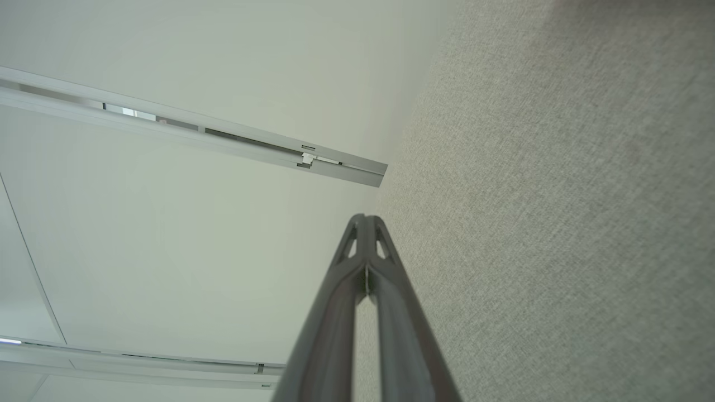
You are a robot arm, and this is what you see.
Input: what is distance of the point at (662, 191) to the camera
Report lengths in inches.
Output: About 4.2 in
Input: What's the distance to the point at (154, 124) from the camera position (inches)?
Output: About 15.9 in
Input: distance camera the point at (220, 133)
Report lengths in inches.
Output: About 16.5 in
